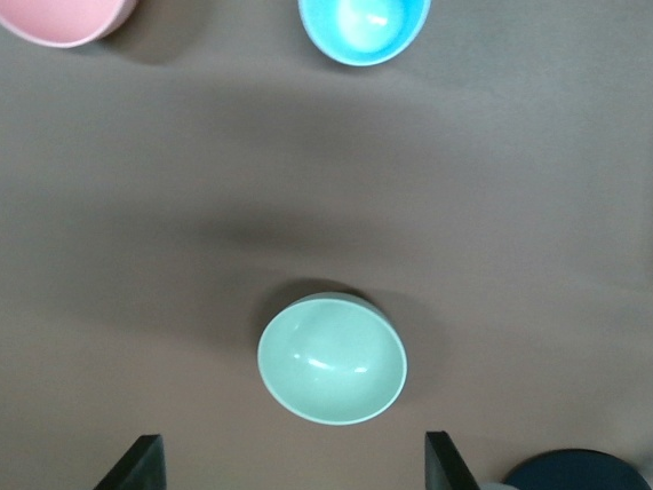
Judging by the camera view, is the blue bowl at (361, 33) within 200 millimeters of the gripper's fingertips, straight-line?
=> no
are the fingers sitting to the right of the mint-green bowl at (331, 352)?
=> no
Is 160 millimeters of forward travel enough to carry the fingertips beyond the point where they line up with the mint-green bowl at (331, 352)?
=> no
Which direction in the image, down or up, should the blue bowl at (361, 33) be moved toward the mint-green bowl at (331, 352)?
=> down
